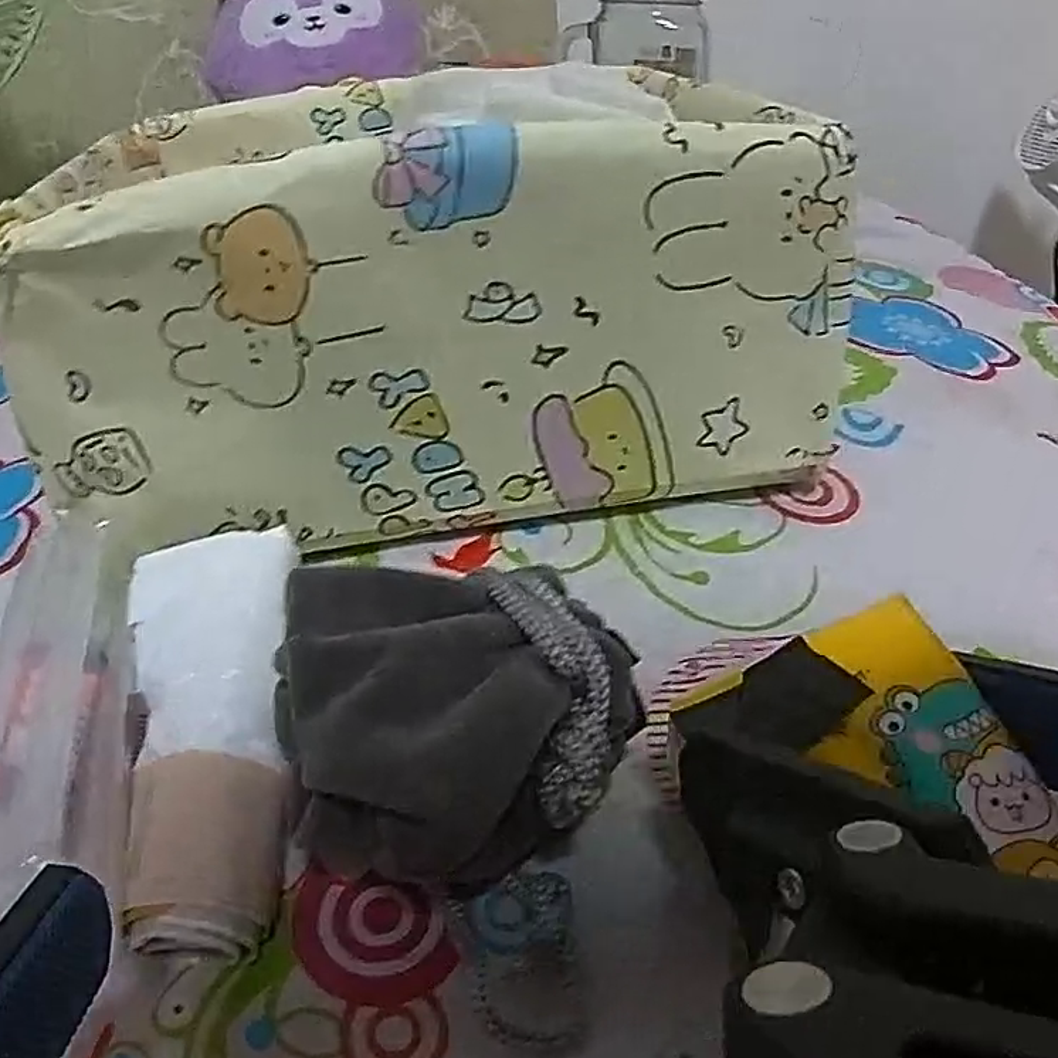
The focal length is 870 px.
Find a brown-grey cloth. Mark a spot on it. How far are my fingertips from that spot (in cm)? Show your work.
Where the fingertips would meet: at (463, 854), depth: about 13.1 cm
Brown-grey cloth: at (453, 719), depth: about 12.7 cm
Ahead = object depth - fingertip depth = 12.7 - 13.1 = -0.4 cm
Right of the fingertips: about -0.1 cm
Down from the fingertips: about -2.1 cm
Distance = sqrt(ahead^2 + right^2 + down^2) = sqrt((-0.4)^2 + (-0.1)^2 + (-2.1)^2) = 2.1 cm
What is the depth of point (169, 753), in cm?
15.2
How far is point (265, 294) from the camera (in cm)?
16.0
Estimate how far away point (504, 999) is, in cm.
12.8
